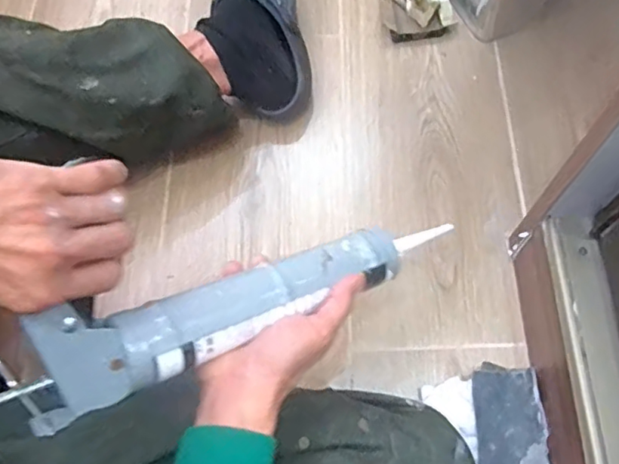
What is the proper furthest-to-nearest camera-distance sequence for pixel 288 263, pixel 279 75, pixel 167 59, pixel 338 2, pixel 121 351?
pixel 338 2
pixel 279 75
pixel 167 59
pixel 288 263
pixel 121 351

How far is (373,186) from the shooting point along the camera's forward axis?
2.122 ft

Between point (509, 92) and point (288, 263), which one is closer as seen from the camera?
point (288, 263)

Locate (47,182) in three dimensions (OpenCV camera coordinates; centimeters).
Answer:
(-13.9, -2.7, 31.4)

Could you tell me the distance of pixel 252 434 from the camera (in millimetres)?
390

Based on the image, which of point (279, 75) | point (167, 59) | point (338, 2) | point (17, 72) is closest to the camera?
point (17, 72)

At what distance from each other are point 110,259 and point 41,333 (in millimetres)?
59

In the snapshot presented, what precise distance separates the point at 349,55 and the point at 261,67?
0.143 m

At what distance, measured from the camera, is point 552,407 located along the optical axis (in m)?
0.529

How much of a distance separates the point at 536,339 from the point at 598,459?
0.464 feet

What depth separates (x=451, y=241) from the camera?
0.610 metres

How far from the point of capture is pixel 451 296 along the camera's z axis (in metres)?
0.591

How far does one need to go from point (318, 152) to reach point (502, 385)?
0.324 metres

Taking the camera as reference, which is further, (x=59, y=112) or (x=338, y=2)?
(x=338, y=2)

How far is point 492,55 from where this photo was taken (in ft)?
2.315

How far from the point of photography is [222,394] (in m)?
0.401

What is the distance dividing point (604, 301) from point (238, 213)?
38.2 cm

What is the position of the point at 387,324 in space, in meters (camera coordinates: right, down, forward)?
(0.082, 0.096, 0.590)

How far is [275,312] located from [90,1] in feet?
1.859

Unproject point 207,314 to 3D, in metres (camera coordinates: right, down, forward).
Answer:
(-0.071, 0.057, 0.409)

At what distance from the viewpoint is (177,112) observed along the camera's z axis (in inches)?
22.60

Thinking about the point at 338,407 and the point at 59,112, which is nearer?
the point at 338,407

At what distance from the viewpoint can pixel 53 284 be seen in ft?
1.048
